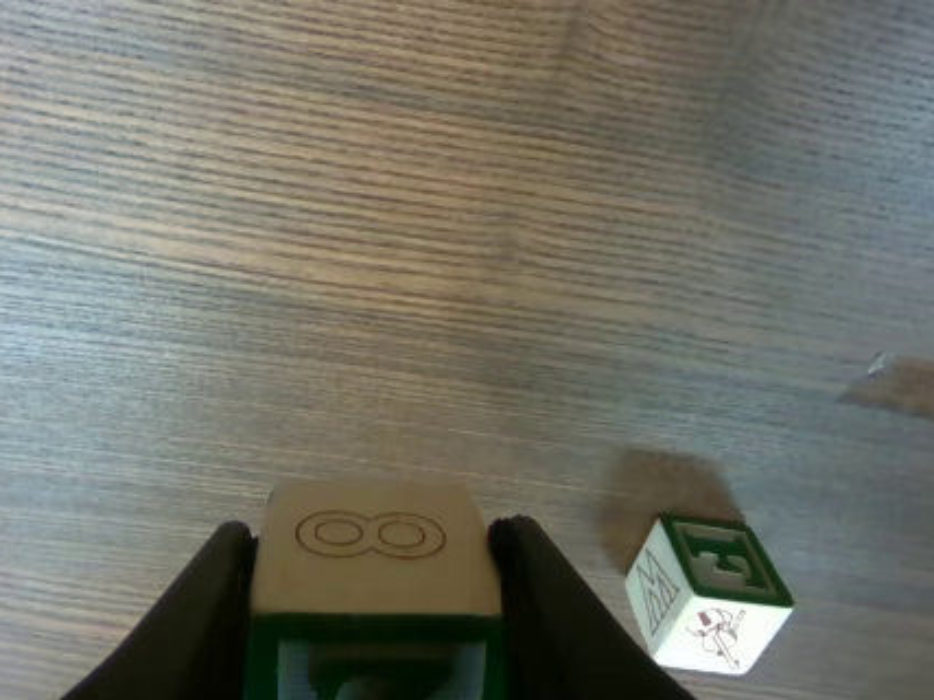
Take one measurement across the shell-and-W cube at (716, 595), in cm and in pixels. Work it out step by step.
Physical size ~ 4.6 cm
Endpoints: (626, 585), (793, 605)
Apparent size = sqrt((793 - 626)**2 + (605 - 585)**2) = 168 px
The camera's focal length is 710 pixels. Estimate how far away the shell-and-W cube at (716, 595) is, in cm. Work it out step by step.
Depth = focal length * physical size / apparent size = 710 * 4.6 / 168 = 19.4 cm
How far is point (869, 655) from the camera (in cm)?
24.2
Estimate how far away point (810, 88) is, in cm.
14.8
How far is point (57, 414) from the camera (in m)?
0.195
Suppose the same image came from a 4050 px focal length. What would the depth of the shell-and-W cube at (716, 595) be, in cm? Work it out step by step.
Depth = focal length * physical size / apparent size = 4050 * 4.6 / 168 = 110.9 cm
